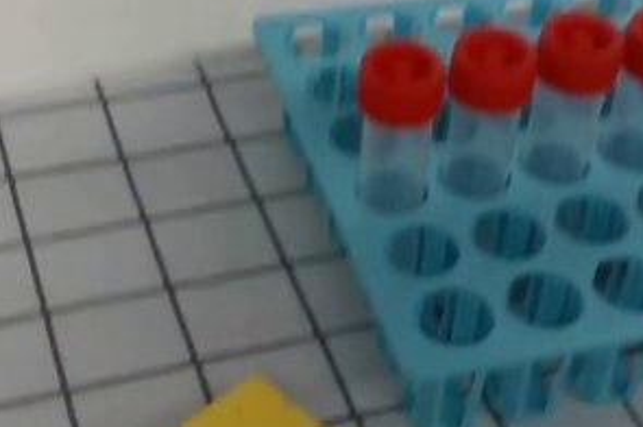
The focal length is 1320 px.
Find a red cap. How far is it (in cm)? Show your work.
Location: (399, 72)
Endpoints: (401, 40), (401, 127)
Span in the image = 127 - 40 = 87 px
Actual span ≈ 3.2 cm
Distance = focal length · actual span / span in the image = 1320 · 3.2 / 87 = 48.6 cm
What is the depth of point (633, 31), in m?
0.472
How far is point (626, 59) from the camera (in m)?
0.477
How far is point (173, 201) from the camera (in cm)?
57.5
